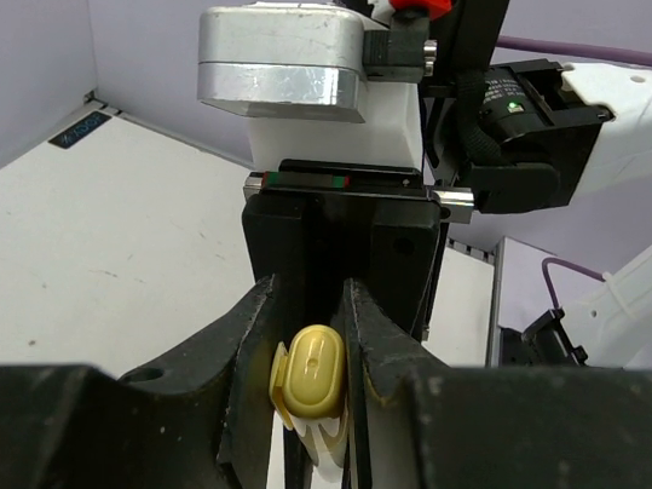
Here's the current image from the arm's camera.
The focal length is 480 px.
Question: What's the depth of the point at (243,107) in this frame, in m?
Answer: Approximately 0.127 m.

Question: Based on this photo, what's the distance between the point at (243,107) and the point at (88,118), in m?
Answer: Approximately 0.738 m.

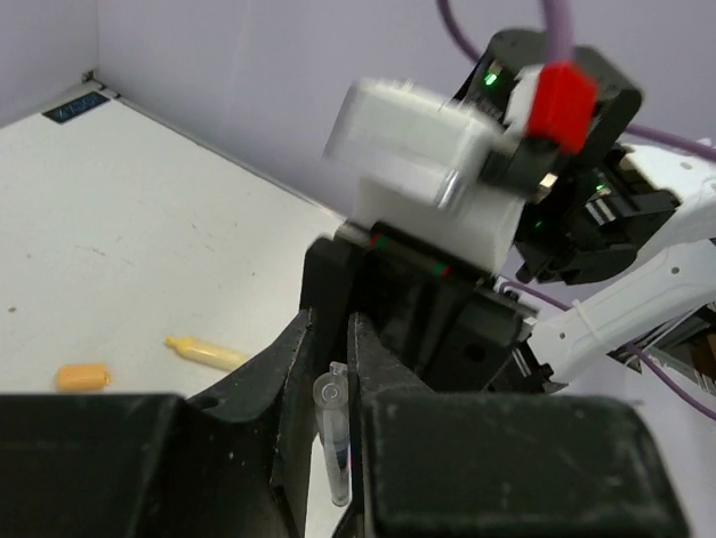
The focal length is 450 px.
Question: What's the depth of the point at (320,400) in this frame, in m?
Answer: Approximately 0.128 m.

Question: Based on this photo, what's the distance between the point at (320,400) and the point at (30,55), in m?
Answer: Approximately 0.763 m.

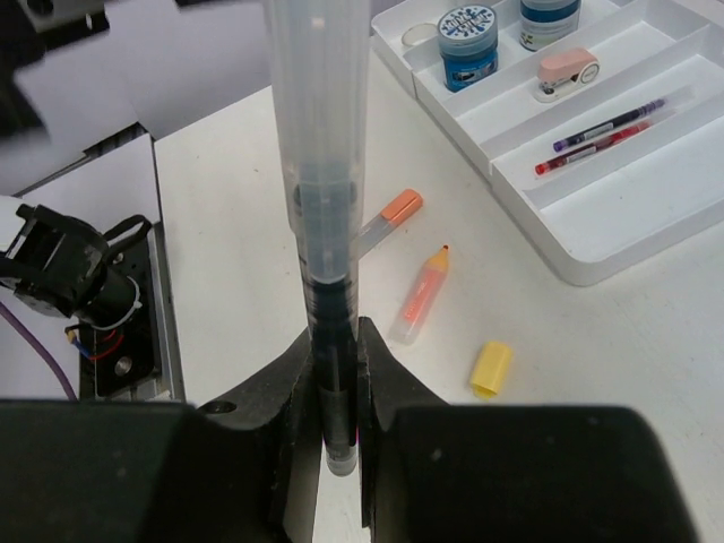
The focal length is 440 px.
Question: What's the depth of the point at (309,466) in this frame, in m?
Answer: Approximately 0.095 m.

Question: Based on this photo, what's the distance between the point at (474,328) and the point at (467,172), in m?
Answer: Approximately 0.176 m.

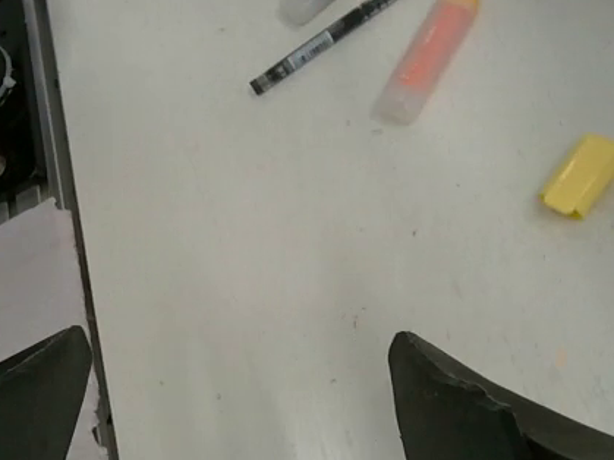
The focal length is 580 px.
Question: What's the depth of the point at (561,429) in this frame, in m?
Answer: Approximately 0.086 m.

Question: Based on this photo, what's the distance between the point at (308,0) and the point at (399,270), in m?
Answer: Approximately 0.188 m.

